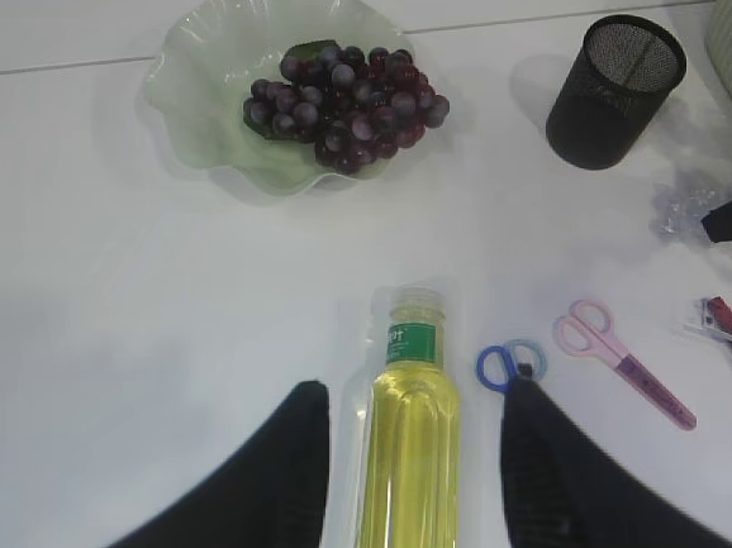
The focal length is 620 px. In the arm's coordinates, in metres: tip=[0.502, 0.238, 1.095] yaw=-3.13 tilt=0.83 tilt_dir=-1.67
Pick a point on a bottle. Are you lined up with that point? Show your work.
Bottle: pixel (407, 514)
Where the gripper would land, going straight down: (353, 527)
Error right in the image ≈ 0.033 m
Error up in the image ≈ 0.007 m
Image right, in the arm's axes = (cos(yaw), sin(yaw)) = (cos(-3.13), sin(-3.13)) = (-1.000, -0.012)
Image up, in the arm's axes = (-sin(yaw), cos(yaw)) = (0.012, -1.000)
Move = error right × image right + error up × image up = 0.033 × (-1.000, -0.012) + 0.007 × (0.012, -1.000) = (-0.033, -0.007) m
New position = tip + move = (0.502, 0.238) + (-0.033, -0.007) = (0.469, 0.231) m
Length of the move = √((-0.033)² + (-0.007)²) = 0.034 m
Lined up (within 0.02 m)? 0.034 ≥ 0.02, so no
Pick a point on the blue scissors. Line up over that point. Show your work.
Blue scissors: pixel (508, 352)
Where the gripper would land, going straight down: (353, 527)
Error right in the image ≈ 0.113 m
Error up in the image ≈ 0.124 m
Image right, in the arm's axes = (cos(yaw), sin(yaw)) = (cos(-3.13), sin(-3.13)) = (-1.000, -0.012)
Image up, in the arm's axes = (-sin(yaw), cos(yaw)) = (0.012, -1.000)
Move = error right × image right + error up × image up = 0.113 × (-1.000, -0.012) + 0.124 × (0.012, -1.000) = (-0.112, -0.125) m
New position = tip + move = (0.502, 0.238) + (-0.112, -0.125) = (0.390, 0.113) m
Length of the move = √((-0.112)² + (-0.125)²) = 0.168 m
Already lined up (within 0.02 m)? 0.168 ≥ 0.02, so no
